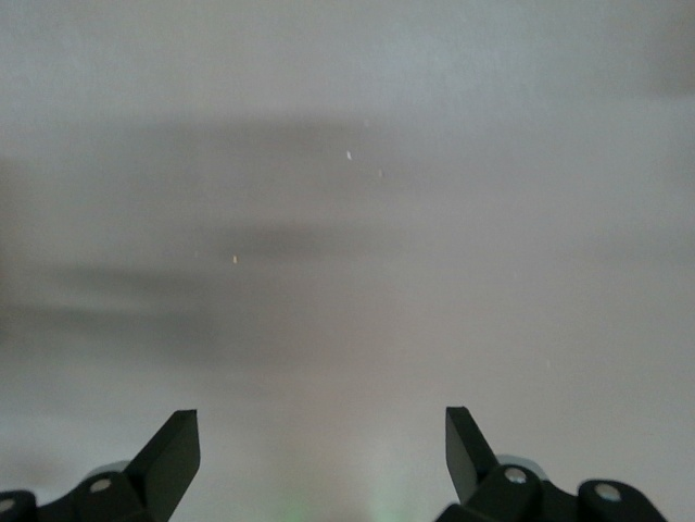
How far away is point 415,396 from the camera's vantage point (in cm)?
53.6

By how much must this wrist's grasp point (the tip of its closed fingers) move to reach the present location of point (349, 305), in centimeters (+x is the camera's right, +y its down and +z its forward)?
(0.9, -1.0, 33.0)

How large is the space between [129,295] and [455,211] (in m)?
0.39

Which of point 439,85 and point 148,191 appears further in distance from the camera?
point 148,191

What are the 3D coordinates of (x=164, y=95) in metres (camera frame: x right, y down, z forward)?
(-0.187, -0.169, 0.420)

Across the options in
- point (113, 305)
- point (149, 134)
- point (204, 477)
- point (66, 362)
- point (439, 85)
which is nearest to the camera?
point (439, 85)

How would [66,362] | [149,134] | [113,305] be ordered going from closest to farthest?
[149,134] → [113,305] → [66,362]

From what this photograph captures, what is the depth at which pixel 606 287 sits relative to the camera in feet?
1.53

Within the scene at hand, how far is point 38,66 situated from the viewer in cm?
41.7

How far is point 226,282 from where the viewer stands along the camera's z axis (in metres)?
0.49

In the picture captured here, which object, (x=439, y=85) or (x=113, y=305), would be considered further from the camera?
(x=113, y=305)

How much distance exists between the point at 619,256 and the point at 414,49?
0.31 meters

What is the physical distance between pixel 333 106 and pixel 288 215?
0.12 meters

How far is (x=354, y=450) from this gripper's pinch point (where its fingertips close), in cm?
45.6

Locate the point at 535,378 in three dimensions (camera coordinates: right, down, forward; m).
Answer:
(0.229, 0.143, 0.516)

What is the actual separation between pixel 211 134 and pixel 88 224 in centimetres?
18.4

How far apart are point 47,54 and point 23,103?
5.9 cm

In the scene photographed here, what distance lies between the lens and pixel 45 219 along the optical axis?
1.562 ft

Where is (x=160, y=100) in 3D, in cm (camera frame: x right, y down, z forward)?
(-19.2, -16.4, 42.2)

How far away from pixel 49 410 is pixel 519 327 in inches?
25.12

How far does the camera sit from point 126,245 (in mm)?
482

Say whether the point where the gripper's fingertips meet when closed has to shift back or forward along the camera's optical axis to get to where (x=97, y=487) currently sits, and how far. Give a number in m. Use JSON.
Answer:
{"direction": "back", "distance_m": 0.063}

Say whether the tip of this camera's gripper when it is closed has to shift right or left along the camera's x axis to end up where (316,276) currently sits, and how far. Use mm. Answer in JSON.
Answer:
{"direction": "left", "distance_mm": 28}

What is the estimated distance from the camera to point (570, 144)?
415 mm

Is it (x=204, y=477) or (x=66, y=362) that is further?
(x=204, y=477)

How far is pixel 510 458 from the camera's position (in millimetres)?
560

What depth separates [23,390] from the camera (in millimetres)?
570
